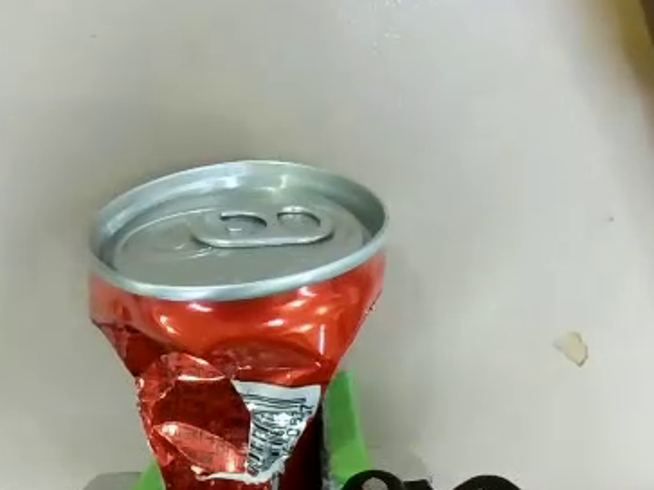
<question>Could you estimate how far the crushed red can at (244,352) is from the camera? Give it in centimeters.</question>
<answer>10.6 centimeters or so.</answer>
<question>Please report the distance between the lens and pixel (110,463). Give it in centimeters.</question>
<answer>It's roughly 16.6 centimeters from the lens.</answer>
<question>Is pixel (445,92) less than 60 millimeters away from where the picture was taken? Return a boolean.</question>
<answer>false</answer>
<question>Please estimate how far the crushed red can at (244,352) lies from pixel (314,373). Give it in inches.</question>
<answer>My estimate is 0.5 inches.</answer>
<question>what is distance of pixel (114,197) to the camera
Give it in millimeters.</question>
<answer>Approximately 141 millimeters.</answer>
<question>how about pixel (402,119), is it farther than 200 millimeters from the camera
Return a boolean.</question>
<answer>false</answer>
